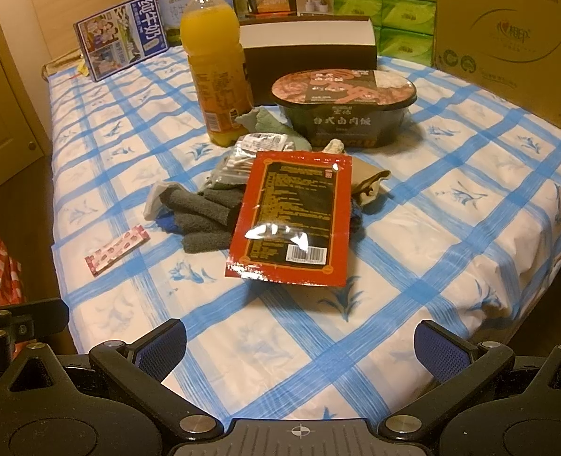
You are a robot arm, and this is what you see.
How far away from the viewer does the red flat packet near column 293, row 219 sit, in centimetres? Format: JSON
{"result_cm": 34.2}
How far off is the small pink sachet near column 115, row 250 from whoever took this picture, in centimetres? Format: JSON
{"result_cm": 41.3}
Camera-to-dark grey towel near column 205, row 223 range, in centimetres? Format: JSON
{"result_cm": 40.6}
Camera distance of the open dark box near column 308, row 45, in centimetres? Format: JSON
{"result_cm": 53.1}
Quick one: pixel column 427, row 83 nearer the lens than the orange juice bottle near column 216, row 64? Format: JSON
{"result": false}
